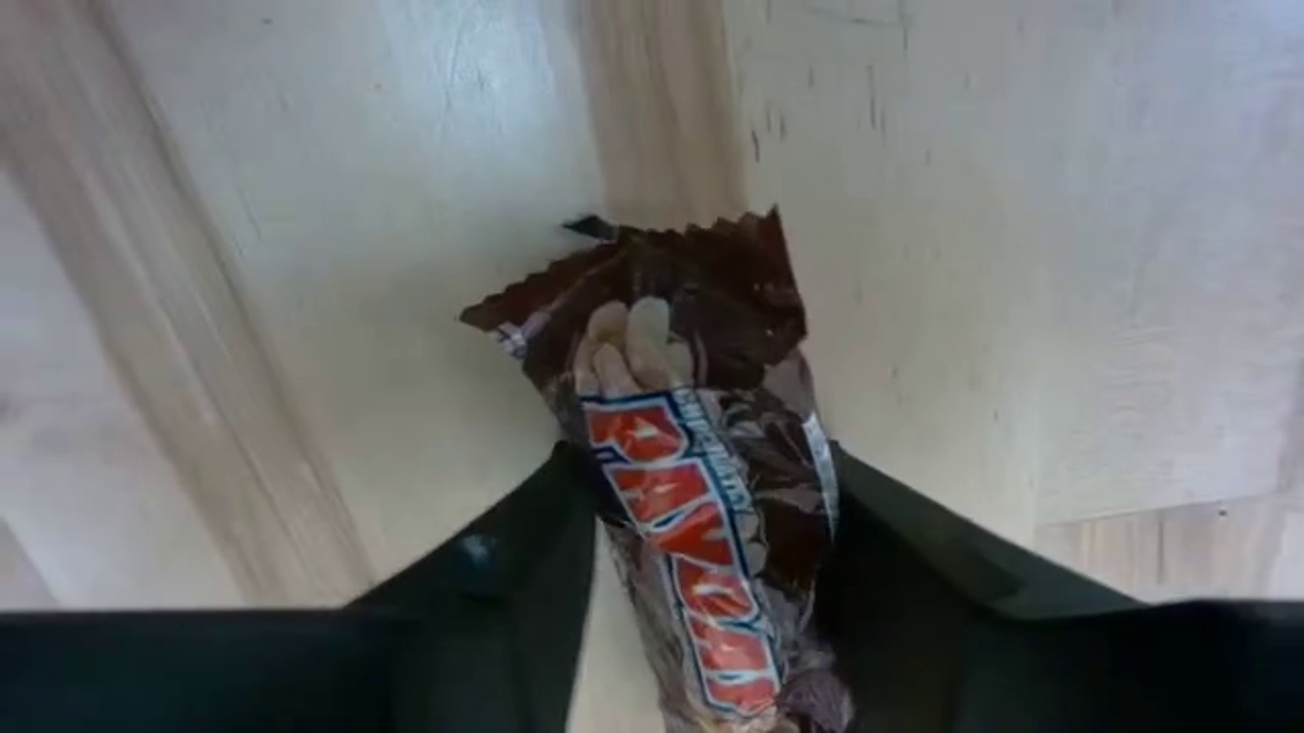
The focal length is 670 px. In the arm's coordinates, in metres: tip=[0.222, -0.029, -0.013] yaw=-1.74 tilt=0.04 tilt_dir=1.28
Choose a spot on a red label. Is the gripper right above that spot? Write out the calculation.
Red label: pixel (701, 479)
Spot straight below the gripper: (713, 477)
Gap right in the image ≈ -0.003 m
Gap up in the image ≈ 0.013 m
Image right, in the arm's axes = (cos(yaw), sin(yaw)) = (cos(-1.74), sin(-1.74)) = (-0.168, -0.986)
Image up, in the arm's axes = (-sin(yaw), cos(yaw)) = (0.986, -0.168)
Move = gap right * image right + gap up * image up = -0.003 * (-0.168, -0.986) + 0.013 * (0.986, -0.168) = (0.013, 0.001) m
New position = tip + move = (0.222, -0.029) + (0.013, 0.001) = (0.235, -0.028) m
Length of the move = sqrt(0.013^2 + 0.001^2) = 0.013 m
Lined up (within 0.02 m)? 0.013 < 0.02, so yes
